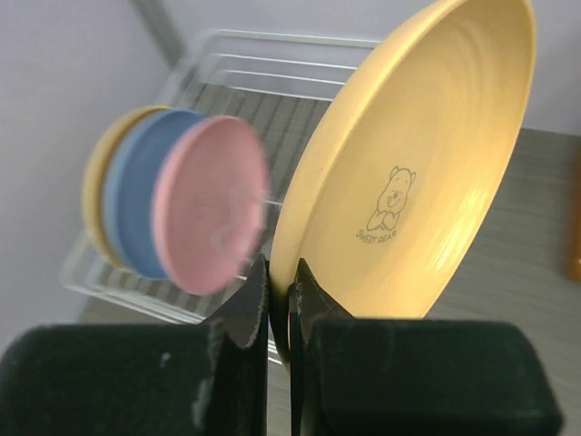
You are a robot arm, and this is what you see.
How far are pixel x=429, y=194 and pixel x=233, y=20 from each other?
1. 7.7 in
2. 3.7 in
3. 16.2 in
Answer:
3.
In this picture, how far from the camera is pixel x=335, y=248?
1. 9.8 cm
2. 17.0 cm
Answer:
2.
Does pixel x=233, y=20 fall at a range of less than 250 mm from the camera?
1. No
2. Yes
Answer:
1.
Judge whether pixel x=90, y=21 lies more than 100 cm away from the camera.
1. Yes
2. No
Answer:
2.
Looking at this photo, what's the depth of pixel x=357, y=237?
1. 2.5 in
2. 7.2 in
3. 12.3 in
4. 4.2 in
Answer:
2.
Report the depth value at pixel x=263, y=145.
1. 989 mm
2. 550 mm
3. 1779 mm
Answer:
2.
